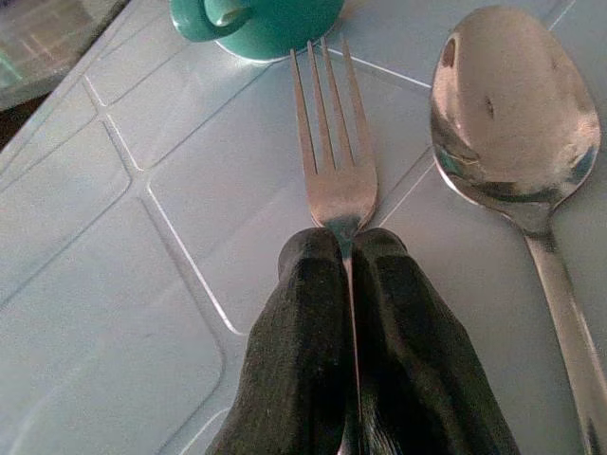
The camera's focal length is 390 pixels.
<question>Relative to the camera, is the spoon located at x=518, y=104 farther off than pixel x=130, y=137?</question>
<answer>no</answer>
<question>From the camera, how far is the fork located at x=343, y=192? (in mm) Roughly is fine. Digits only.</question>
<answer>120</answer>
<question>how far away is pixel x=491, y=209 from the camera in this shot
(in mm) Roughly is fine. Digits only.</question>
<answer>100</answer>
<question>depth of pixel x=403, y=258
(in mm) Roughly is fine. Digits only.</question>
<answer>75</answer>
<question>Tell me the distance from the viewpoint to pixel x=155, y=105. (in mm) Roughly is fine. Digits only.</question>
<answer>207</answer>
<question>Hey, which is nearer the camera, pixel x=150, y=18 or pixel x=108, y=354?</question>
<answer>pixel x=108, y=354</answer>
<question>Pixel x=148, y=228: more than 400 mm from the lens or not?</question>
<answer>no</answer>
